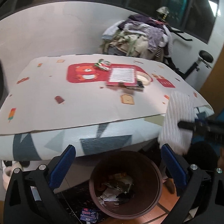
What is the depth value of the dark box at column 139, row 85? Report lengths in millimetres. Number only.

363

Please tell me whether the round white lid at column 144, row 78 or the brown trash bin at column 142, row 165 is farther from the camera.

round white lid

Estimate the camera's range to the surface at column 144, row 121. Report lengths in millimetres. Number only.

278

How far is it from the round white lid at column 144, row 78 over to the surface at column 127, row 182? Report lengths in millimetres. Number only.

512

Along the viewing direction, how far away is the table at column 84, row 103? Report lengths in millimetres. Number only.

283

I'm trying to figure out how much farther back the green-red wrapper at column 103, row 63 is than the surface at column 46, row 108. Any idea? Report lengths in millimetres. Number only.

197

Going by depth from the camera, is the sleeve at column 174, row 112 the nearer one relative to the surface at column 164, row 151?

No.

